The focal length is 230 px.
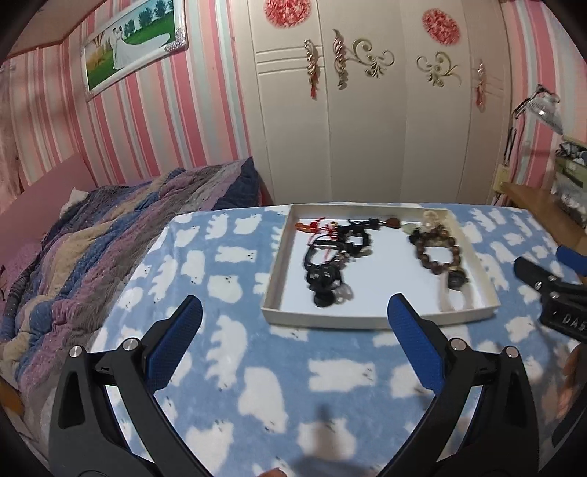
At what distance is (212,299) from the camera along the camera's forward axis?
1.018 feet

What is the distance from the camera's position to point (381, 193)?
1.19m

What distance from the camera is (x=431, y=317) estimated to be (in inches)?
8.81

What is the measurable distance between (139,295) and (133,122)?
2009 millimetres

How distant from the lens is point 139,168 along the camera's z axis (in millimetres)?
1775

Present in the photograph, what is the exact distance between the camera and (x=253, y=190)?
1083mm

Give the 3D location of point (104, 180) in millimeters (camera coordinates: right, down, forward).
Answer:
(-2130, -608, 1844)

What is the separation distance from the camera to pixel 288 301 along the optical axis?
303 millimetres

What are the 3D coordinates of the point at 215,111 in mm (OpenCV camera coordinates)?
(-600, -943, 1492)

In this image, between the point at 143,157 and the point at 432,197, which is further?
the point at 143,157

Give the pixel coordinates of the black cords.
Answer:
[327,268]

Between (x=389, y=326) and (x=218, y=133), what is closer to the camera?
(x=389, y=326)

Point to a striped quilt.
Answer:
[92, 250]

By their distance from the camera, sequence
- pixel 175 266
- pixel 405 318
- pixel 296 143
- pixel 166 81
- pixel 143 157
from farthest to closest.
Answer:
pixel 143 157, pixel 166 81, pixel 296 143, pixel 175 266, pixel 405 318

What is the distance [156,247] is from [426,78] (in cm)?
128.0

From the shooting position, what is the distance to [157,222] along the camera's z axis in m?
0.92

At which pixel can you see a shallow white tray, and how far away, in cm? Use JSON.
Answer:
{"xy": [378, 318], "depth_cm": 23.4}

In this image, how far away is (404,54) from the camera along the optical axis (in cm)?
71.9

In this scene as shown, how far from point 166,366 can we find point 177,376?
0.21 m

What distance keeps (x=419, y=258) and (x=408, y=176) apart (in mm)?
953
